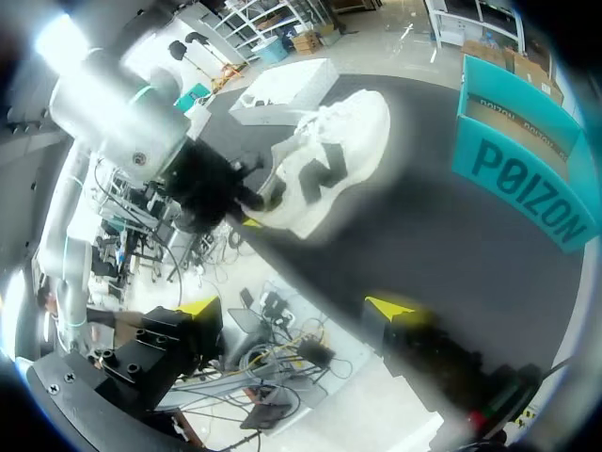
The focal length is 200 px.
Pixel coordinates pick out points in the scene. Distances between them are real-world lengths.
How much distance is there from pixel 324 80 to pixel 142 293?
408.7 centimetres

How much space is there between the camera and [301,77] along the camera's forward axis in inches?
23.45

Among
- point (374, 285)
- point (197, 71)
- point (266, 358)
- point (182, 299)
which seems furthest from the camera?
point (197, 71)

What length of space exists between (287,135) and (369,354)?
1071mm

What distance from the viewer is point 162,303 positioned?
2215 millimetres

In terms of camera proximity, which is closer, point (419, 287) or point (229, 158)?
point (419, 287)

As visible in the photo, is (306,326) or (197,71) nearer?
(306,326)

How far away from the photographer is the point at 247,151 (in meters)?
0.690

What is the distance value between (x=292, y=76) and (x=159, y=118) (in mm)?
687

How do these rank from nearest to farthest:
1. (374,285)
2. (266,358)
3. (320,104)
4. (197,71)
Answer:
(374,285)
(320,104)
(266,358)
(197,71)

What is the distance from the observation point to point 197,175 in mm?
201

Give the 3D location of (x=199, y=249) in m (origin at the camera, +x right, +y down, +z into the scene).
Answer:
(-1.008, 0.221, 1.939)

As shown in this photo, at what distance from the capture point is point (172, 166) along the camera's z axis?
0.598ft

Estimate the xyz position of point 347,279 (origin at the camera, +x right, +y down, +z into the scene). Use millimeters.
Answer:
(103, 100, 371)

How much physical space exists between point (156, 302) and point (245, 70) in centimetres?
519.8

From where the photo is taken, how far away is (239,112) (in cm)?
68.2

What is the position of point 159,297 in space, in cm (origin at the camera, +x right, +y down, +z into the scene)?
(-199.1, 101.2, 230.3)

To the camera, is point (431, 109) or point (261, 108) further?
point (261, 108)

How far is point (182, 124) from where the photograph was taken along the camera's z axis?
0.551ft

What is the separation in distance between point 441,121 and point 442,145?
3.44 inches

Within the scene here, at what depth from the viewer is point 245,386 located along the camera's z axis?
77.5 cm

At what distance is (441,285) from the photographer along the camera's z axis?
0.271m

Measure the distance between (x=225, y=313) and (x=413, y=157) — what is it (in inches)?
47.34
